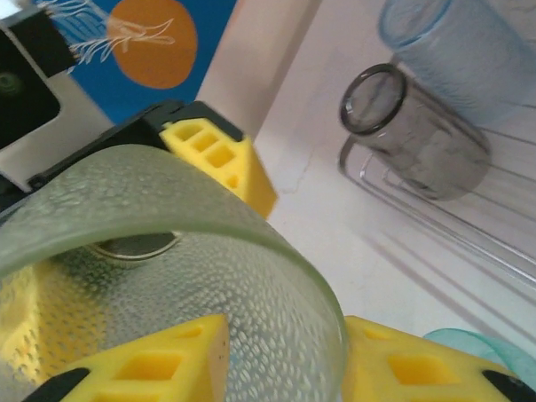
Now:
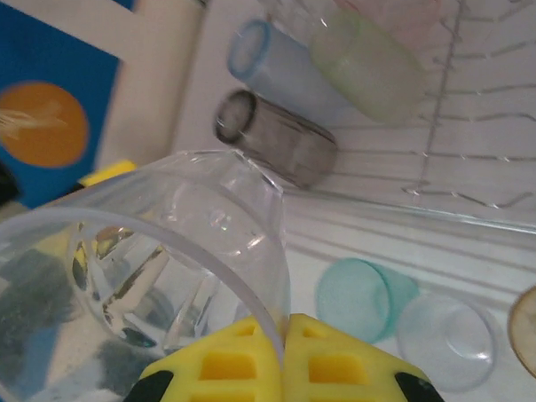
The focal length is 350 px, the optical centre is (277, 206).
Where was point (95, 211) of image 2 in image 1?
moved
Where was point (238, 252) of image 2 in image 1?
moved
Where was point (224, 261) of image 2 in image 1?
moved
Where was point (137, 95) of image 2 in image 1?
[254, 21]
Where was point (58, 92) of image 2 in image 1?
[173, 6]
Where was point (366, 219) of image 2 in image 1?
[497, 263]
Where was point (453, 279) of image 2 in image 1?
out of view
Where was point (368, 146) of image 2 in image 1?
[535, 169]
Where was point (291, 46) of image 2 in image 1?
[480, 11]
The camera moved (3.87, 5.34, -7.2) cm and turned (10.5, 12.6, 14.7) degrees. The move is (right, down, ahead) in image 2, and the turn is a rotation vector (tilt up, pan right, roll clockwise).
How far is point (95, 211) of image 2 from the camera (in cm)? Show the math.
In image 1: it moved, so can't triangulate
Depth: about 6.6 cm
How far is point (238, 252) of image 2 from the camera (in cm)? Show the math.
In image 1: it moved, so can't triangulate
Depth: about 7.9 cm
